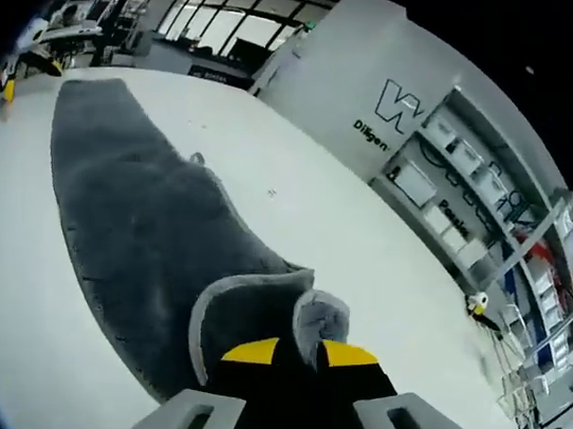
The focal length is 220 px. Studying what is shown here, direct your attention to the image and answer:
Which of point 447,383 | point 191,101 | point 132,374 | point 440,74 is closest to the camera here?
point 132,374

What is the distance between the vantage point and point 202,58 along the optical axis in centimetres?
166.3

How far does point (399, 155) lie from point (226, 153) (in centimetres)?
227.9

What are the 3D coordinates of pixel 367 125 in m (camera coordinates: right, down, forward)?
(0.885, -1.020, 2.255)

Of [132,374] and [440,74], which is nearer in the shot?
[132,374]

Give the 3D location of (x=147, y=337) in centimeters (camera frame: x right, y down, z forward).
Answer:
(-8.7, 7.3, 10.3)

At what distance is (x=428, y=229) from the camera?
163.1 centimetres

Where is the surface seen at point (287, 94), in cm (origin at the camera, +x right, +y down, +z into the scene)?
(-0.5, -145.6, 243.1)

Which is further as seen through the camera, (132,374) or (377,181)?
(377,181)

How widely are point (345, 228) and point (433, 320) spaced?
277 millimetres

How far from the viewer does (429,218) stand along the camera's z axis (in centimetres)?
167.3

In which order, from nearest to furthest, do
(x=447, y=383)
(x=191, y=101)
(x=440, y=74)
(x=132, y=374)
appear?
(x=132, y=374) → (x=447, y=383) → (x=191, y=101) → (x=440, y=74)

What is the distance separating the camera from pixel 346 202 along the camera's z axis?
20.56 inches

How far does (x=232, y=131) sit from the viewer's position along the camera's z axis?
46.1 cm

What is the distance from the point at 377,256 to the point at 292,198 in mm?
202

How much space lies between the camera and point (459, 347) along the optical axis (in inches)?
13.25

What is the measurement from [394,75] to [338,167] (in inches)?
82.13

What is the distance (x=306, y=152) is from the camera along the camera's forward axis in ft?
2.15

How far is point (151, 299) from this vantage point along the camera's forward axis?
4.80 inches

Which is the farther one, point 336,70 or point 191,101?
point 336,70

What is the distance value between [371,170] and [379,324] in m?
2.35

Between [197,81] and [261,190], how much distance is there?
666mm

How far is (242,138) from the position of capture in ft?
1.51
